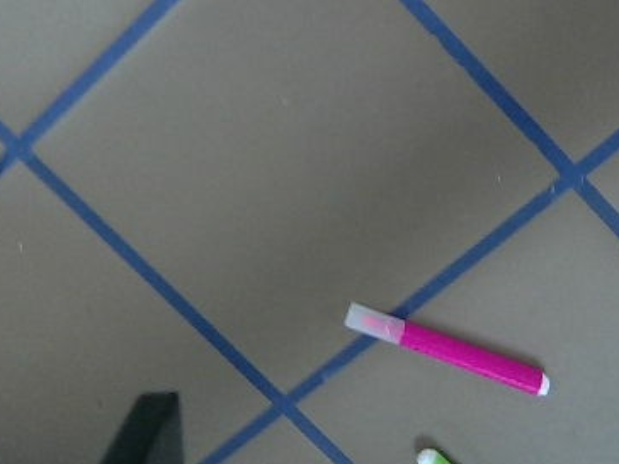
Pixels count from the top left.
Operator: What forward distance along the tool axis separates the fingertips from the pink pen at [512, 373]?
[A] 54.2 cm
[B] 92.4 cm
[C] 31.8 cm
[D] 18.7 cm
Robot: C
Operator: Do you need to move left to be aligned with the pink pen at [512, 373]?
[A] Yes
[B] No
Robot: B
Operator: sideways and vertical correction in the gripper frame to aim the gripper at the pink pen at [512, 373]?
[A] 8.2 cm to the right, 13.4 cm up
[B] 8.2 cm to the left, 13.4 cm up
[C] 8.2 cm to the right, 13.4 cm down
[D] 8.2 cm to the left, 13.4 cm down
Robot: C
